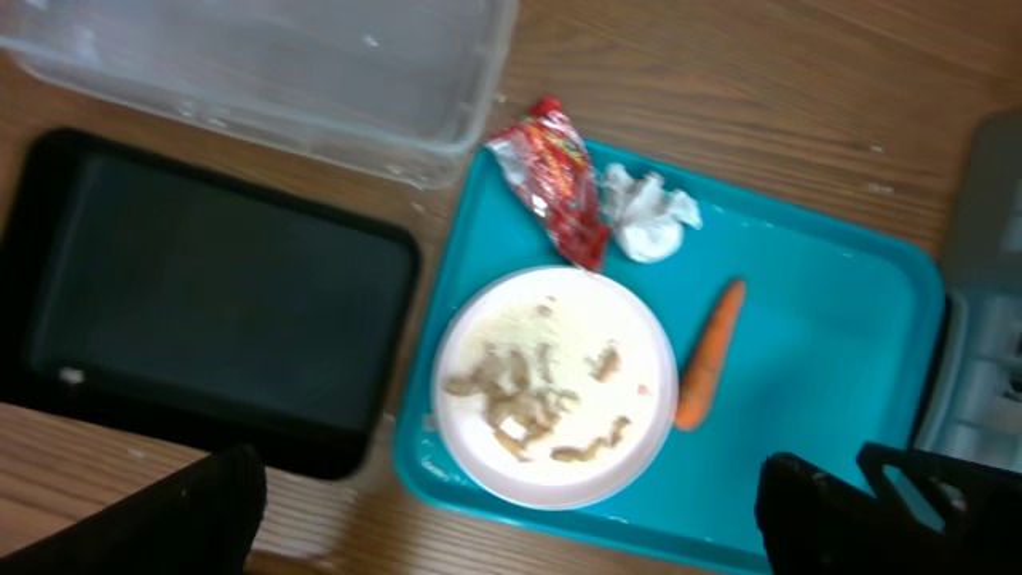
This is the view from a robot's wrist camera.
Operator: Sliding the red wrapper straight sideways in the image until it meets the carrot, which direction would it travel: left or right?
Robot: right
Operator: If the red wrapper and the carrot are sorted by x with reverse=True, which ends up last, the red wrapper or the carrot?
Robot: the red wrapper
Operator: Using the usual image convention with the origin at the top-left corner, which has a smaller row index: the carrot or the red wrapper?
Robot: the red wrapper
Operator: If pixel rows were numbered from the bottom of the photo upward, which of the red wrapper or the carrot would sit on a lower-numbered row?
Robot: the carrot
